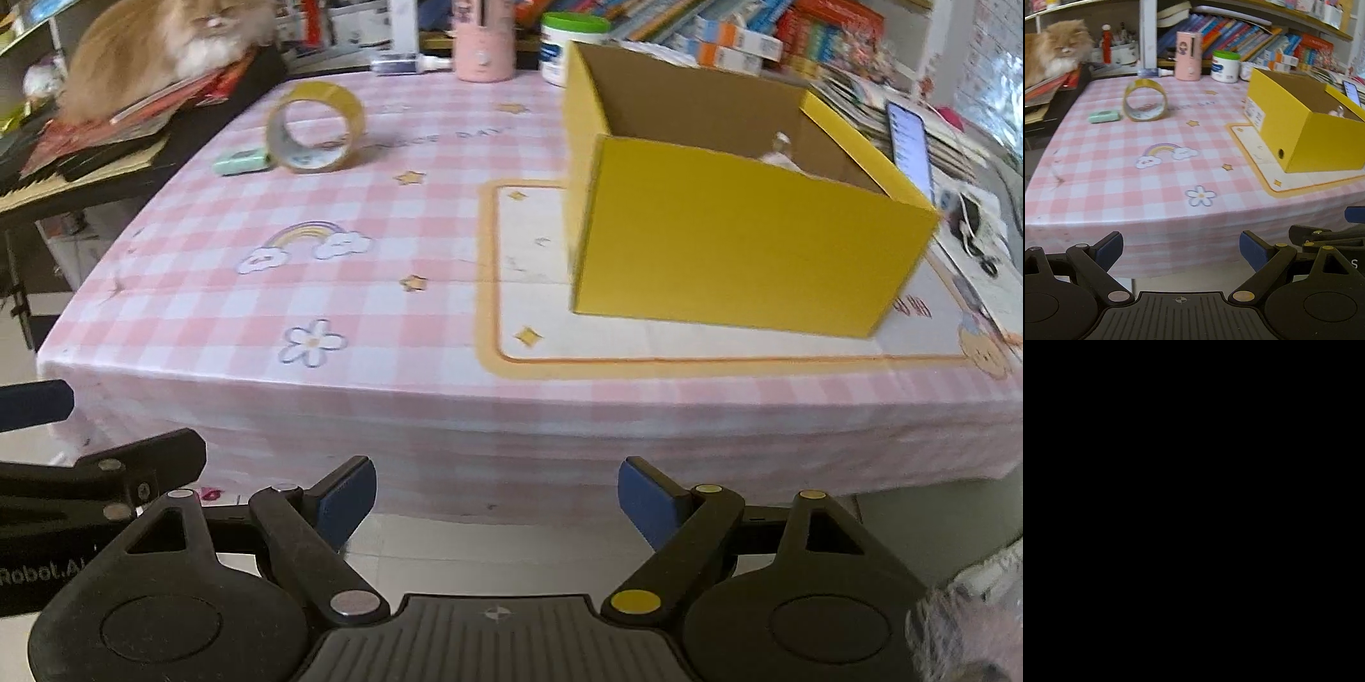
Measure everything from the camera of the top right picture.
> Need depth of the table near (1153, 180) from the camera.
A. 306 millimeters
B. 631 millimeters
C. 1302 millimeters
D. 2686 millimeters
A
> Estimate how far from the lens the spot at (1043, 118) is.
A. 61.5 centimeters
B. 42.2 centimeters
B
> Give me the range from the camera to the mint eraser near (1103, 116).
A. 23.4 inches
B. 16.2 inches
B
